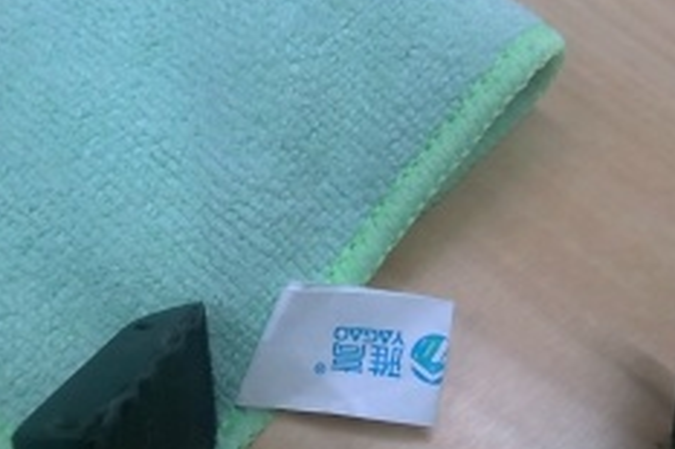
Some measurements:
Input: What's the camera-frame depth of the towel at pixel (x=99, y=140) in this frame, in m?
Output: It's about 0.100 m away.
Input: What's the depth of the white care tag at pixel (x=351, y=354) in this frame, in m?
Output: It's about 0.104 m away.
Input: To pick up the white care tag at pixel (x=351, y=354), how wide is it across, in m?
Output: It measures about 0.021 m.
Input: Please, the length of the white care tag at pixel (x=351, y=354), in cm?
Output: About 3.0 cm.
